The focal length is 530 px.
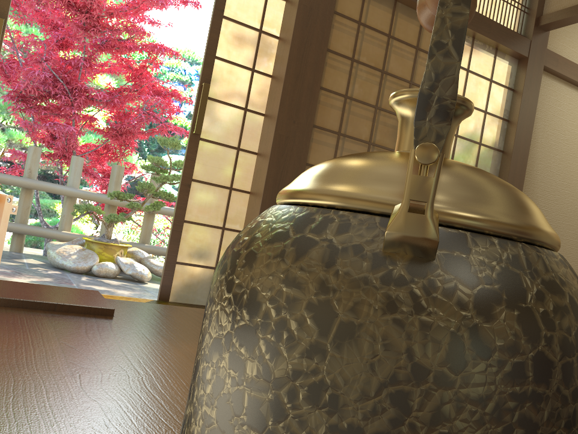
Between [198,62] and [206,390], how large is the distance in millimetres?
9782

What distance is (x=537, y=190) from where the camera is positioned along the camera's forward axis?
4.45m

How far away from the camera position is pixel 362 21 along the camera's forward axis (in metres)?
3.56

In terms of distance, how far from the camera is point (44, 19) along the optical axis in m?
6.39

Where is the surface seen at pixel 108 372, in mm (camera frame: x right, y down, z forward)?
(-148, 127, 434)

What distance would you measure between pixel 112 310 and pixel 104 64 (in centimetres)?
661

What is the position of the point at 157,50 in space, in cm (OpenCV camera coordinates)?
(-143, -180, 578)

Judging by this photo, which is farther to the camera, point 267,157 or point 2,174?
point 2,174

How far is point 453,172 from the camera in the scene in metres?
0.20

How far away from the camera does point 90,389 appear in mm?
386

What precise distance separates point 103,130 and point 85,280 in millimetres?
2433

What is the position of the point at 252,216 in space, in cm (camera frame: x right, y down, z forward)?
(-22, 0, 324)

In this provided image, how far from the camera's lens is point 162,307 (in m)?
0.79

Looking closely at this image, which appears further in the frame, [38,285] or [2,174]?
[2,174]

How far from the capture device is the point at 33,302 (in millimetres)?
618

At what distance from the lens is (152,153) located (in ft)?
30.2

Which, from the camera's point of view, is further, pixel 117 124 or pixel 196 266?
pixel 117 124

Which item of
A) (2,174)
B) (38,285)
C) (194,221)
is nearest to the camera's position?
(38,285)

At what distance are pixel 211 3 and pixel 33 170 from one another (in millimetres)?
5635

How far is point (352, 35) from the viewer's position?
3.53 meters

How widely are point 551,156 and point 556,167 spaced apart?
4.6 inches

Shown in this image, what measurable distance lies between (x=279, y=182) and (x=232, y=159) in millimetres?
333

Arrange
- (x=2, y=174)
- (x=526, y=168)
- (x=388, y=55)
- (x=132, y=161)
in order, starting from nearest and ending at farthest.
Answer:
(x=388, y=55)
(x=526, y=168)
(x=2, y=174)
(x=132, y=161)
